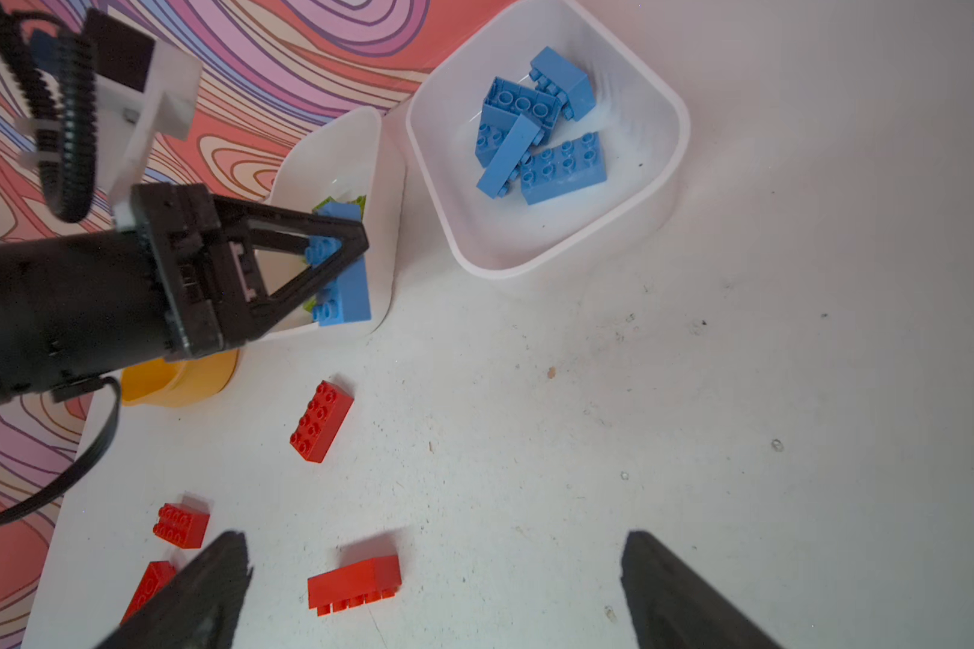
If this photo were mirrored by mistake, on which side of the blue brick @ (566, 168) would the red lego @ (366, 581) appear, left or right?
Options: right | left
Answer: right
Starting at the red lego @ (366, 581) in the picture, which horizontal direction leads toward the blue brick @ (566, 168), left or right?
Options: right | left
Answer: right
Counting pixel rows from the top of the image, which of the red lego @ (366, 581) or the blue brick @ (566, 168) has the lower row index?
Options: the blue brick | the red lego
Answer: the blue brick
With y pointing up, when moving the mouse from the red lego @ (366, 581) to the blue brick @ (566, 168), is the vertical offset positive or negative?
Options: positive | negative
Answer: positive
